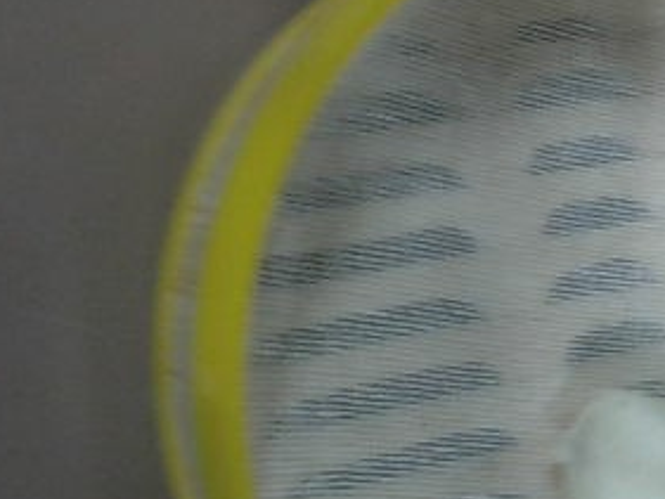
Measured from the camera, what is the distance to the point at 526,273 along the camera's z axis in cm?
26.8

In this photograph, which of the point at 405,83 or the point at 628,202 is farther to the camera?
the point at 628,202

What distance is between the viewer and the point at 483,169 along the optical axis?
26.5 centimetres

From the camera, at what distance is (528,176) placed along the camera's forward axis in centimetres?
26.8

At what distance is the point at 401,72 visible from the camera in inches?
10.00

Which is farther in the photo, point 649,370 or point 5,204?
point 649,370

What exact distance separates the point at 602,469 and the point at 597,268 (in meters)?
0.05

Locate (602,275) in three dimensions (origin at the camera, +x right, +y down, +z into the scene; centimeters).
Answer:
(6.8, 0.7, 27.4)

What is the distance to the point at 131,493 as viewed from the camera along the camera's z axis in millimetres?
263

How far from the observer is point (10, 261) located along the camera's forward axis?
0.25 metres

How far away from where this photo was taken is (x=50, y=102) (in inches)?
10.02

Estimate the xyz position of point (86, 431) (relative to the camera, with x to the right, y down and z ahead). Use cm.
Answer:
(-5.5, 4.1, 26.0)

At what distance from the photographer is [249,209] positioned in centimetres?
20.3

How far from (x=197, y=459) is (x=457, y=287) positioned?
0.272ft

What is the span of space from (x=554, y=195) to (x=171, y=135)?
9.4 centimetres

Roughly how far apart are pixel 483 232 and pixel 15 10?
0.12 metres

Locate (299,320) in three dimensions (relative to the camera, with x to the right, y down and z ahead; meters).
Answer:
(-0.007, 0.016, 0.255)

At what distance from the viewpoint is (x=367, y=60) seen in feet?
0.82

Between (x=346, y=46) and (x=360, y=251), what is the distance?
61 millimetres

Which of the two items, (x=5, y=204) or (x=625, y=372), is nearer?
(x=5, y=204)

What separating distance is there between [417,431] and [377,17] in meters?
0.10
